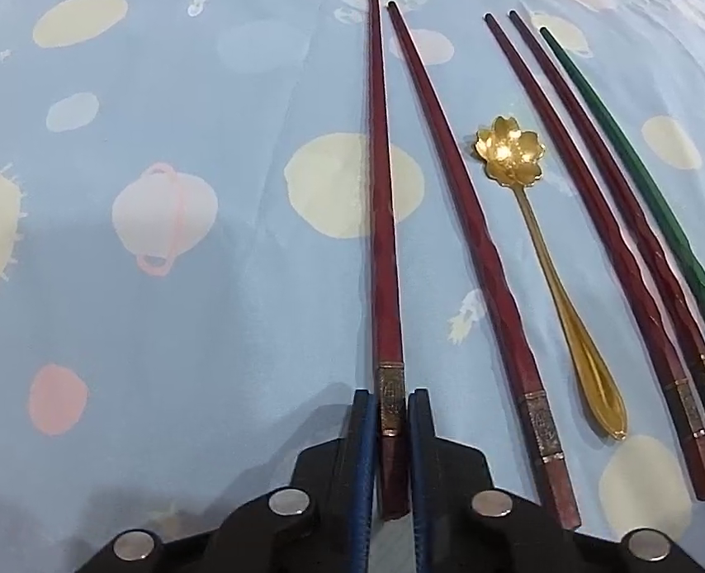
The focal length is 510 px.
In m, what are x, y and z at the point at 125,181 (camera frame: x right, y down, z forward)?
(-0.078, -0.035, 0.158)

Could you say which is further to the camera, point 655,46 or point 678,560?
point 655,46

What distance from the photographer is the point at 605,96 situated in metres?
0.210

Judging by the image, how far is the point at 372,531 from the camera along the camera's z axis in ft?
0.371

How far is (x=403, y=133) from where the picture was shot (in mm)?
180

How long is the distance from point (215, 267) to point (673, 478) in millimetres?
151

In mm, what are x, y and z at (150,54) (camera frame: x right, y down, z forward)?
(-90, -100, 193)

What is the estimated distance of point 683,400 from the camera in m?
0.132

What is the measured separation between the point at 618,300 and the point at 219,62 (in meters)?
0.180

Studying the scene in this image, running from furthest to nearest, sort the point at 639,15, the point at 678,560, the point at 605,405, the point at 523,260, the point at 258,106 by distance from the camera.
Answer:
1. the point at 639,15
2. the point at 258,106
3. the point at 523,260
4. the point at 605,405
5. the point at 678,560

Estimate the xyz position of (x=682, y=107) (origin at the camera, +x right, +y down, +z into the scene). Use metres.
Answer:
(0.173, -0.095, 0.216)

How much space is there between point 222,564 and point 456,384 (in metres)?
0.085

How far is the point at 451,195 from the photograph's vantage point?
0.550ft

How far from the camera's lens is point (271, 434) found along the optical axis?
0.123m

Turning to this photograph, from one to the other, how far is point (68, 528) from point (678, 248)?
22.0cm

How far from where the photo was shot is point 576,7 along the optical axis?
258 mm

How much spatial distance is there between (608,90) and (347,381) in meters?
0.193

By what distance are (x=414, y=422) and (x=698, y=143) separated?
0.687ft

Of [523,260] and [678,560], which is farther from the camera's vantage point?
[523,260]

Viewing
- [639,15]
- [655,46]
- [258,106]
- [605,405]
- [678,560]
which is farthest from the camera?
[639,15]

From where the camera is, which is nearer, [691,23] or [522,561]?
[522,561]

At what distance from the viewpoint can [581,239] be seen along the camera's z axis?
0.164 meters

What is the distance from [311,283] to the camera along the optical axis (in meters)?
0.146
